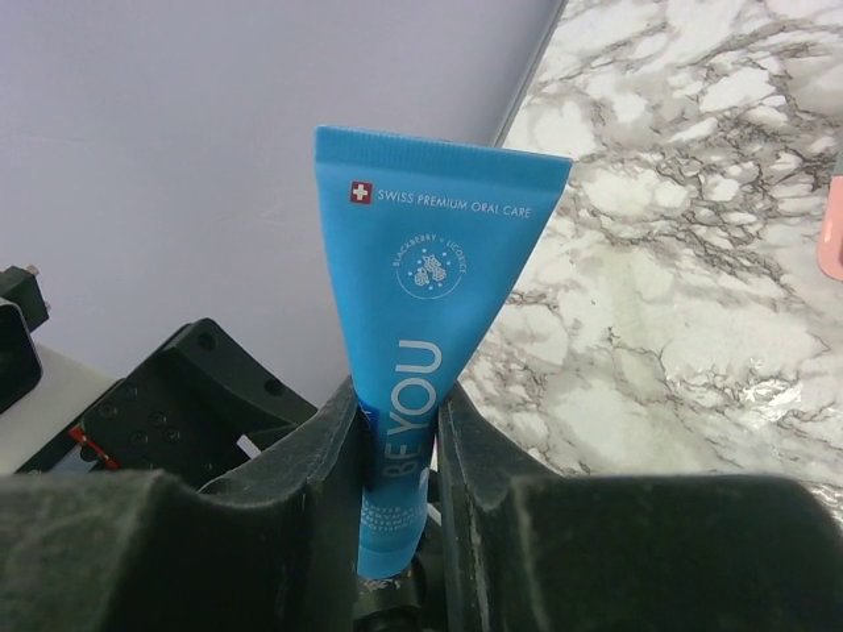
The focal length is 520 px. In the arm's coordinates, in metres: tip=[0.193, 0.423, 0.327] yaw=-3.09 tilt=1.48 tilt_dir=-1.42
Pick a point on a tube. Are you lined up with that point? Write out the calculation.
Tube: at (435, 223)
Spot straight below the gripper: (760, 524)
Error right in the picture ≈ 0.053 m, ignoring height (the point only appears left of the landing spot because of the viewpoint)
Error up in the picture ≈ 0.001 m
Picture right, in the arm's axes = (cos(yaw), sin(yaw)) = (cos(-3.09), sin(-3.09)) = (-0.999, -0.052)
Picture up, in the arm's axes = (-sin(yaw), cos(yaw)) = (0.052, -0.999)
Move = error right × picture right + error up × picture up = 0.053 × (-0.999, -0.052) + 0.001 × (0.052, -0.999) = (-0.053, -0.004) m
Goal = tip + move = (0.193, 0.423) + (-0.053, -0.004) = (0.140, 0.419) m
Distance to move = √((-0.053)² + (-0.004)²) = 0.053 m
Lined up (within 0.02 m)? 0.053 ≥ 0.02, so no
